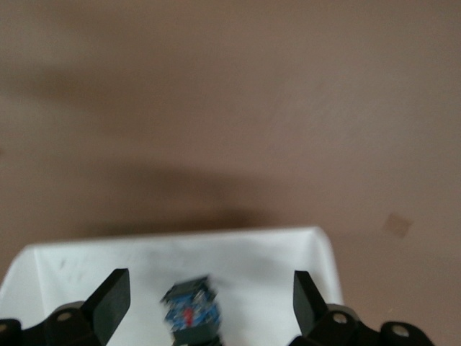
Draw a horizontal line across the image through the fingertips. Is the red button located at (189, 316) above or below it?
Below
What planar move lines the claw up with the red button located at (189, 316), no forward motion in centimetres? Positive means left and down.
2.3, 6.0
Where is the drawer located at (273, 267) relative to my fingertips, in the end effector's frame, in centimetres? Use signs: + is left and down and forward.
-4.7, 3.0, 7.3
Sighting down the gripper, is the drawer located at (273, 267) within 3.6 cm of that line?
No
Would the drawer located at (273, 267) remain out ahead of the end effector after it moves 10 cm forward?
No
